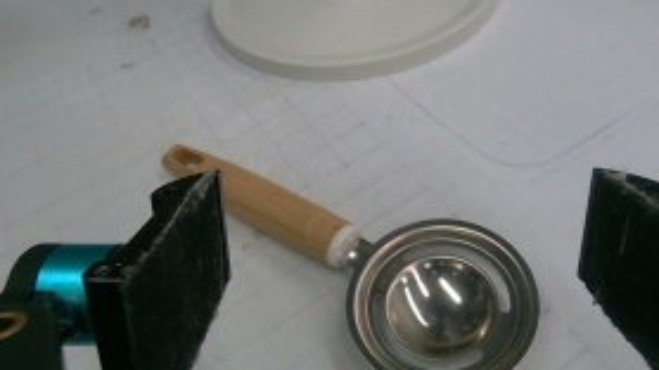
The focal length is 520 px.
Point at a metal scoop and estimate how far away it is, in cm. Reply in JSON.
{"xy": [444, 297], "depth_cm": 19.7}
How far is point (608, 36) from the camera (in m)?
0.301
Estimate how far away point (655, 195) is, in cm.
8.4
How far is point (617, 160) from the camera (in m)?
0.241
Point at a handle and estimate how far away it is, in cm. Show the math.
Pixel: (264, 205)
Opposite edges: (248, 223), (269, 180)
Size in the image = sqrt((269 - 248)**2 + (223 - 180)**2) = 48 px
Physical size ~ 2.2 cm
Depth = focal length * physical size / size in the image = 520 * 2.2 / 48 = 23.8 cm
